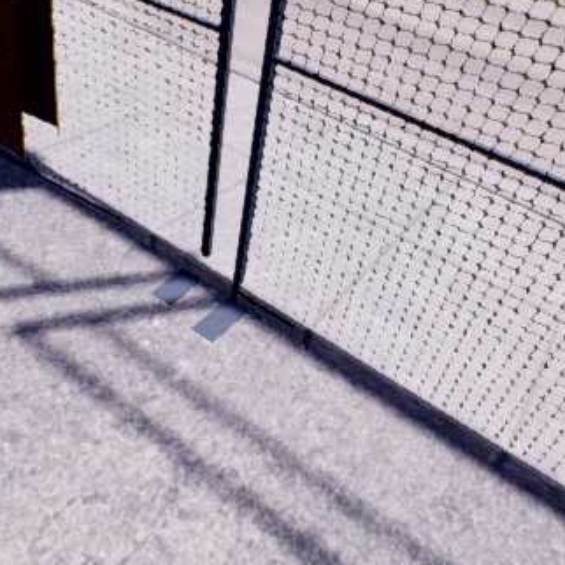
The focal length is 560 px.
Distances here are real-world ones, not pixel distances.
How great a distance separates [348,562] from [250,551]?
44cm

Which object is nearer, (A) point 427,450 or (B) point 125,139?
(A) point 427,450

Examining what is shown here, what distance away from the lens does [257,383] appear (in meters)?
3.18

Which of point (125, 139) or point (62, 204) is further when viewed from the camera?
point (125, 139)

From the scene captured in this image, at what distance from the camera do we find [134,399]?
300 centimetres

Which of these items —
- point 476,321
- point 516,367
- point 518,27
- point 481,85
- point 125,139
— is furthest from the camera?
point 518,27

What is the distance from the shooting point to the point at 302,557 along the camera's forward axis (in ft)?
8.37

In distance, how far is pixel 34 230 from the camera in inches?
150

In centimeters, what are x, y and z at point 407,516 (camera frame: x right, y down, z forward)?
(61, 111, 274)

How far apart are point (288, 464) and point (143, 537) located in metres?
0.73

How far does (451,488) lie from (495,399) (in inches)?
23.0

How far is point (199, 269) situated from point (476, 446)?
1.96 meters

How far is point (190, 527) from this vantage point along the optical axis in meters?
2.58

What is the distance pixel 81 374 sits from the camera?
3.07 meters

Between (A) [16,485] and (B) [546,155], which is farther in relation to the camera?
(B) [546,155]

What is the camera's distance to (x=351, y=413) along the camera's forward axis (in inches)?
123

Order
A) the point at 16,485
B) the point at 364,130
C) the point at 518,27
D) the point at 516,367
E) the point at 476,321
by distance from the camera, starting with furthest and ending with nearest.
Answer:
1. the point at 518,27
2. the point at 364,130
3. the point at 476,321
4. the point at 516,367
5. the point at 16,485

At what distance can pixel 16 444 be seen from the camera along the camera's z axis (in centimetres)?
275

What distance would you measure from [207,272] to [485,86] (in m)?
5.80

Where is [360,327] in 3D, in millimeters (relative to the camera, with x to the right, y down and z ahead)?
(484, 260, 3408)

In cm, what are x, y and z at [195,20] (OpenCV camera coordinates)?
(-42, -131, 273)

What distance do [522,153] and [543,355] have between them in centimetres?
350

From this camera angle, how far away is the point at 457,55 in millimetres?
8369
